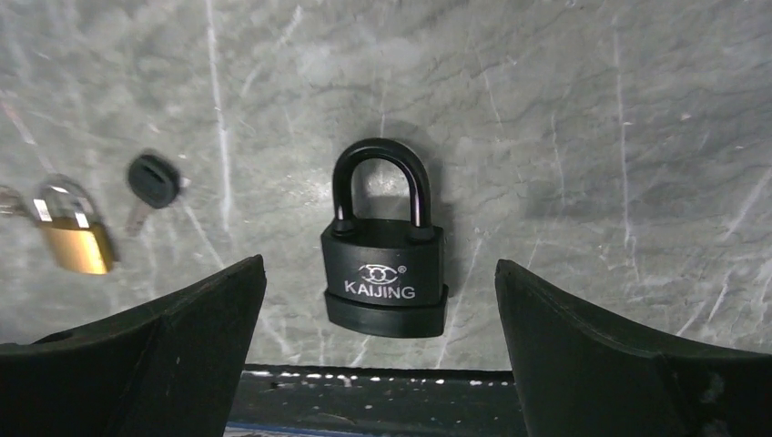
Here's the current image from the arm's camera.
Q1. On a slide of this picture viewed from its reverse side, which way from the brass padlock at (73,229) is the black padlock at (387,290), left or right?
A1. left

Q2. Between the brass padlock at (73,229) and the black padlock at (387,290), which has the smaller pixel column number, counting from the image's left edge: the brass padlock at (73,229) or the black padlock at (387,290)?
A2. the brass padlock

